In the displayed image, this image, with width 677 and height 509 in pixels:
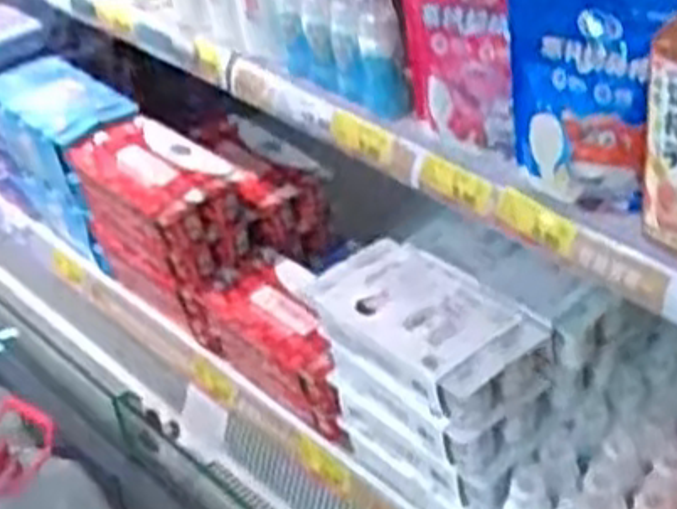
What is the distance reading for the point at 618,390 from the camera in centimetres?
128.2

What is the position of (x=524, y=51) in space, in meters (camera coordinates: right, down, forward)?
(0.177, -0.193, 1.110)

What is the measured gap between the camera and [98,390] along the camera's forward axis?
5.718ft

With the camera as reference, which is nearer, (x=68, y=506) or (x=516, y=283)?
(x=516, y=283)

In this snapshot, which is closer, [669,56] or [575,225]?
[669,56]

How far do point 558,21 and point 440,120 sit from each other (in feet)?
0.654

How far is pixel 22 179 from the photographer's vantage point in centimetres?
197.1

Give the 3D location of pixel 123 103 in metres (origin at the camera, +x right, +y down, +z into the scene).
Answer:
(-0.328, -0.231, 1.838)

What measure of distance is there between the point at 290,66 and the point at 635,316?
1.711 feet

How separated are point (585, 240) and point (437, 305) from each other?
0.260 meters

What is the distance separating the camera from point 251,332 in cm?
150.5

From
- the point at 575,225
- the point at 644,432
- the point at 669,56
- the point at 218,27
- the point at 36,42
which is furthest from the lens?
the point at 36,42

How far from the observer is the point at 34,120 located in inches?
72.12

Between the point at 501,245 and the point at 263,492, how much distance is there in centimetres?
46.4

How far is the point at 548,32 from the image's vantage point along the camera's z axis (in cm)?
106.2

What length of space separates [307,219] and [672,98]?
0.802 meters

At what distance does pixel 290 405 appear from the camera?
1497mm

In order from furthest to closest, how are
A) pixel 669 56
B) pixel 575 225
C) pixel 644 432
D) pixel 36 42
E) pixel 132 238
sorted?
pixel 36 42
pixel 132 238
pixel 644 432
pixel 575 225
pixel 669 56

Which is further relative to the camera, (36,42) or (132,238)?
(36,42)

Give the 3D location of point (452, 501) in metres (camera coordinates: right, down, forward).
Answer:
(0.129, 0.280, 1.332)

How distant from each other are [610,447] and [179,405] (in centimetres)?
72.7

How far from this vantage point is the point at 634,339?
1287 mm

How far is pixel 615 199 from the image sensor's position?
1060mm
